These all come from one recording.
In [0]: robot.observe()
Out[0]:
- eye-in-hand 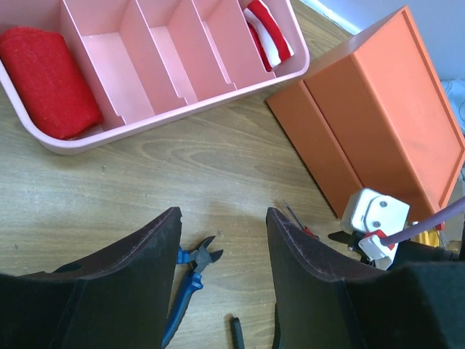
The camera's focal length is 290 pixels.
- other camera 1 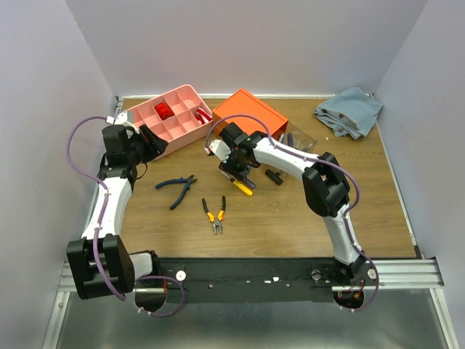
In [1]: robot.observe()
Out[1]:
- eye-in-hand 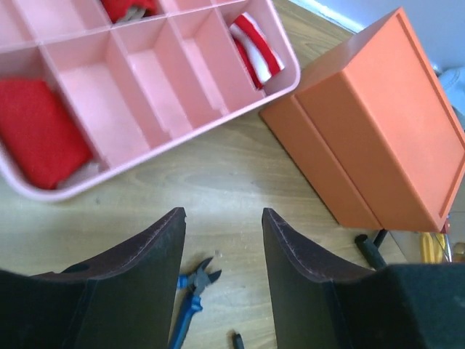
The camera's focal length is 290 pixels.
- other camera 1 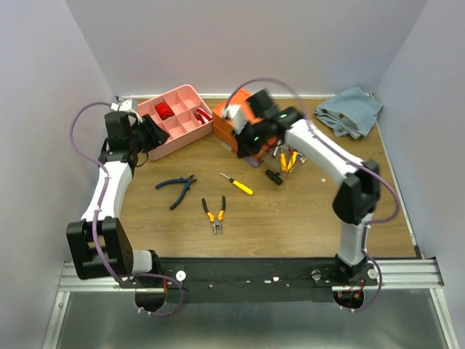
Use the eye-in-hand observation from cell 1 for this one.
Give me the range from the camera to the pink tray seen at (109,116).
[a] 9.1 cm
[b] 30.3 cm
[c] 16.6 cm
b

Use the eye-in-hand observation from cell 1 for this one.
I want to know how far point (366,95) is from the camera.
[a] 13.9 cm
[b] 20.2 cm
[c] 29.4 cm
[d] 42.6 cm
c

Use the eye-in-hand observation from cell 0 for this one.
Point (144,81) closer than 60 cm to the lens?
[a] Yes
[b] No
a

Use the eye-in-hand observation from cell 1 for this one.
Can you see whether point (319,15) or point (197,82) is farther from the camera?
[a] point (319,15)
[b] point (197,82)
a

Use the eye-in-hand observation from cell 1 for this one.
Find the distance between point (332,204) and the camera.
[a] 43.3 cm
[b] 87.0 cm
a

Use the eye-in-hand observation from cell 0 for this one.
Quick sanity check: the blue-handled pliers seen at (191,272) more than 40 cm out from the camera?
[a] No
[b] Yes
a

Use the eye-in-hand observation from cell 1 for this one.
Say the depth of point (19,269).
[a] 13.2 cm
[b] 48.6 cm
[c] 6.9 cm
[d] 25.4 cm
d

